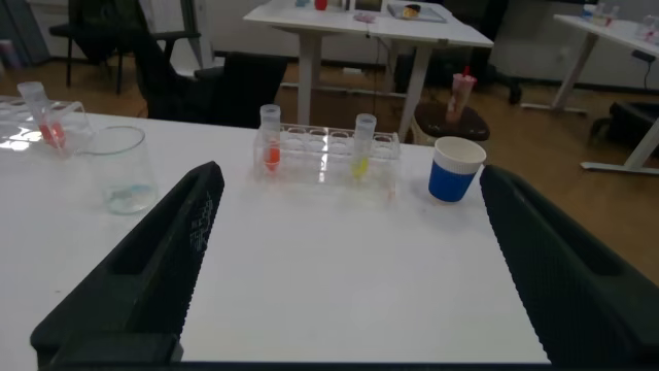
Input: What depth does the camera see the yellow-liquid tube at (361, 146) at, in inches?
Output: About 21 inches.
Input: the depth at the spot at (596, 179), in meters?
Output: About 1.98 meters.
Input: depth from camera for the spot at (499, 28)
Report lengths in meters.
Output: About 2.98 meters.
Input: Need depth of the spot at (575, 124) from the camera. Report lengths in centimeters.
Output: About 259 centimeters.
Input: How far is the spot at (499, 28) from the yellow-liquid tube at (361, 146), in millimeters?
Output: About 3187 millimeters.
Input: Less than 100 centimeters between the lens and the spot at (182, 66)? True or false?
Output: False.
